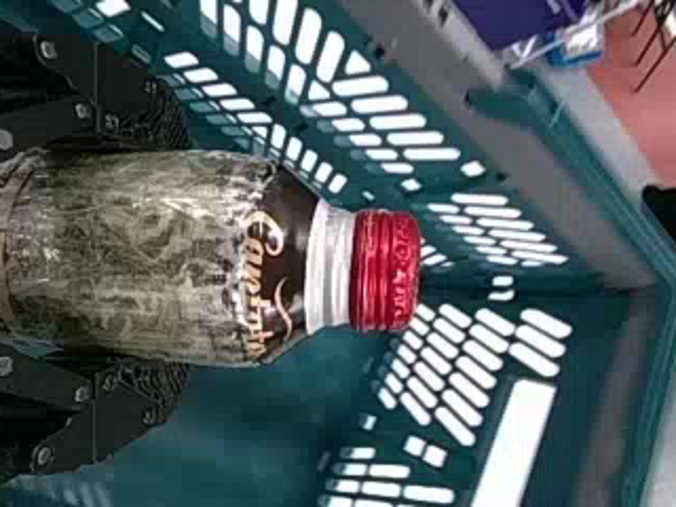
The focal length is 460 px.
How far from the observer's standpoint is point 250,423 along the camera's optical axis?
14.25 inches

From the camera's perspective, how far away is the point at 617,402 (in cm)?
23.8

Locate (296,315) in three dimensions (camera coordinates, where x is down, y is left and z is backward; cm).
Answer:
(1.9, 1.2, -13.9)

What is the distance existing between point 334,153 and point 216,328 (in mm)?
188

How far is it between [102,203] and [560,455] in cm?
25.6

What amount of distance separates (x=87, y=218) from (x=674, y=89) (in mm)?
2756

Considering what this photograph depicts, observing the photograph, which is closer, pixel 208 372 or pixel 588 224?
pixel 588 224

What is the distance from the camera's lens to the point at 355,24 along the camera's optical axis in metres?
0.19

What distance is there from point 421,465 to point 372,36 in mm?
279

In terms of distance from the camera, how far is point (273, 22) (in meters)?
0.21

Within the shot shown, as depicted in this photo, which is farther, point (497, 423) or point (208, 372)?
point (208, 372)

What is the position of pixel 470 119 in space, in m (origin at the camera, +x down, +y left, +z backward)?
(-0.062, -0.061, -0.208)

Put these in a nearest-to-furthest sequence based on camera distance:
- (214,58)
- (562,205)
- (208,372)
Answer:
1. (562,205)
2. (214,58)
3. (208,372)

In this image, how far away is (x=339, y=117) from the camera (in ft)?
0.84

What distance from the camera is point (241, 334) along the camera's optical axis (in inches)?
5.09

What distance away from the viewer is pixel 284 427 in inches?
14.82

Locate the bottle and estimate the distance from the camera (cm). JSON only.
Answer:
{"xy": [142, 254], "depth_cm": 13.1}

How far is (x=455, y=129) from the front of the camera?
21.9cm
